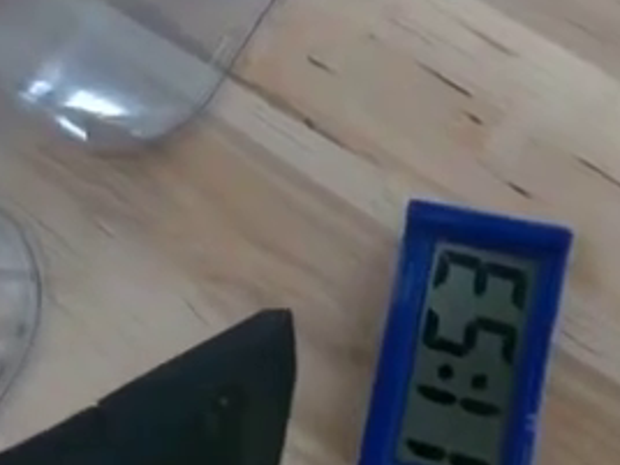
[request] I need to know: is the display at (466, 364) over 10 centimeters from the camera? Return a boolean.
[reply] true
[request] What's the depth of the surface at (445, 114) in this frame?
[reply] 0.169 meters
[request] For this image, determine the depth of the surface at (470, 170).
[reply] 0.166 meters
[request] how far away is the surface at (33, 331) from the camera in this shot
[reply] 0.192 meters
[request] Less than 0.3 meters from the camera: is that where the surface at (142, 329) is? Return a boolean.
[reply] true
